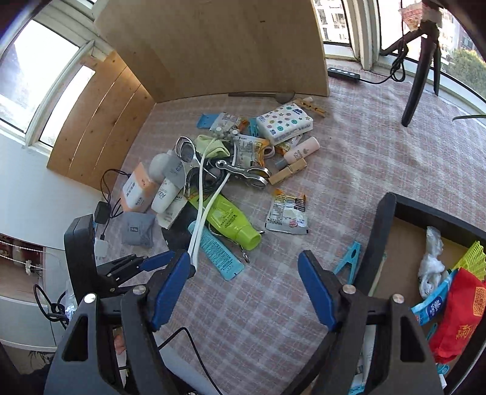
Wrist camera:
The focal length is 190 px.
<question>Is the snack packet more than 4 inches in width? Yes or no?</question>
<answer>No</answer>
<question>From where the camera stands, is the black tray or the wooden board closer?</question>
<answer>The black tray</answer>
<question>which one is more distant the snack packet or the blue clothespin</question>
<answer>The snack packet</answer>
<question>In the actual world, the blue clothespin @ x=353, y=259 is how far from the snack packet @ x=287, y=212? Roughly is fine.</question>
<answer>4 inches</answer>
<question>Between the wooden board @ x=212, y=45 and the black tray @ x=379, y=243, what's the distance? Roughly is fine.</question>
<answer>16 inches</answer>
